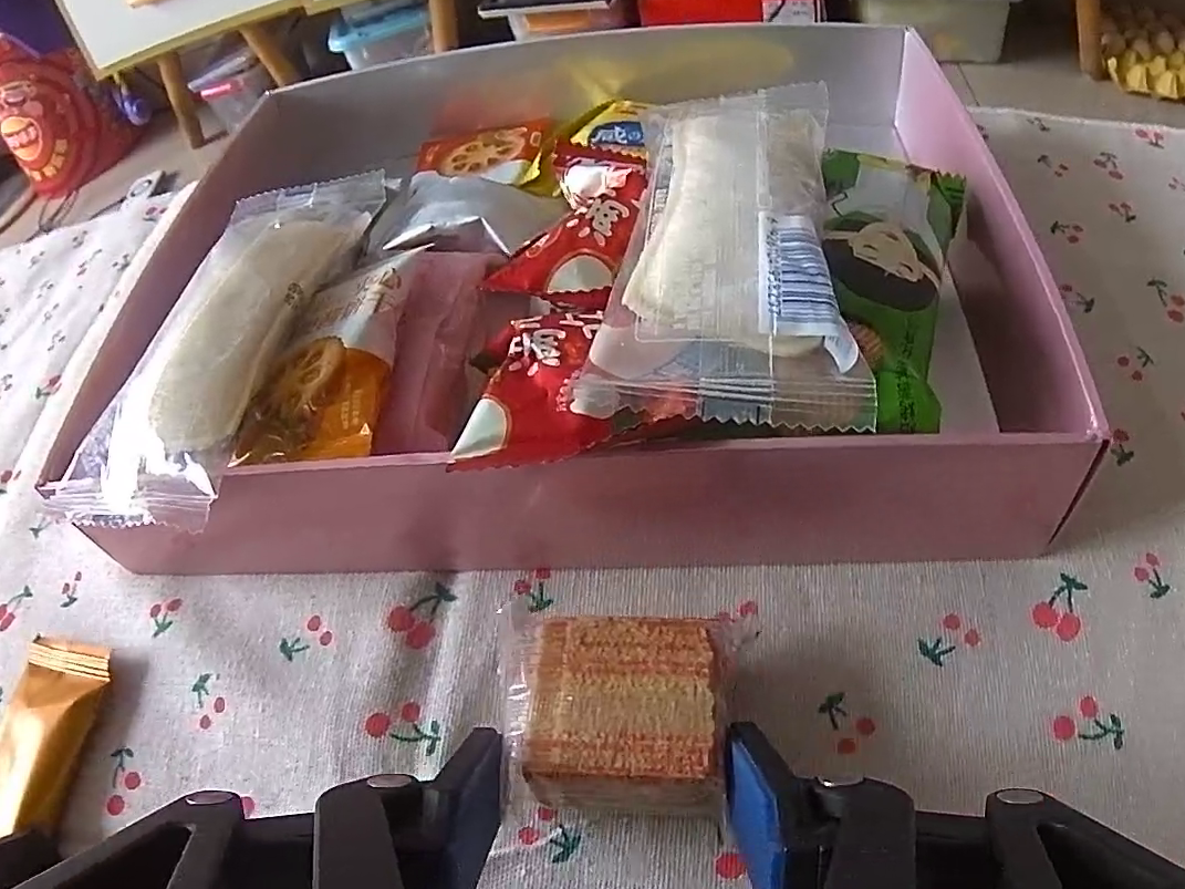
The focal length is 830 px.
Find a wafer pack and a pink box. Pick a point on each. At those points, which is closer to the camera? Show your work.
Wafer pack: pixel (625, 713), depth ≈ 13.3 cm
Pink box: pixel (570, 530), depth ≈ 17.8 cm
Compare the depths: 13.3 < 17.8
Closer to the camera: wafer pack
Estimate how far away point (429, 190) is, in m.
0.25
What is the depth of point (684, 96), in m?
0.27
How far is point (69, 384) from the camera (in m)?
0.27
